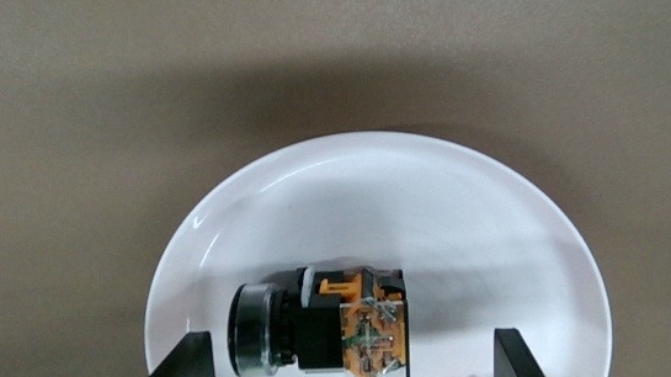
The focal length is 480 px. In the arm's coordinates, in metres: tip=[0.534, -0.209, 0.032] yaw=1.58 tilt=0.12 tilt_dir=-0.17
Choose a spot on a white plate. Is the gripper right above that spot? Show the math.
White plate: at (489, 255)
Spot straight below the gripper: (355, 316)
Error right in the image ≈ 0.054 m
Error up in the image ≈ 0.014 m
Image right, in the arm's axes = (cos(yaw), sin(yaw)) = (cos(1.58), sin(1.58)) = (-0.009, 1.000)
Image up, in the arm's axes = (-sin(yaw), cos(yaw)) = (-1.000, -0.009)
Move = error right × image right + error up × image up = 0.054 × (-0.009, 1.000) + 0.014 × (-1.000, -0.009) = (-0.014, 0.054) m
Goal = tip + move = (0.534, -0.209) + (-0.014, 0.054) = (0.520, -0.155) m
Length of the move = √((-0.014)² + 0.054²) = 0.056 m
Lined up (within 0.02 m)? 0.056 ≥ 0.02, so no
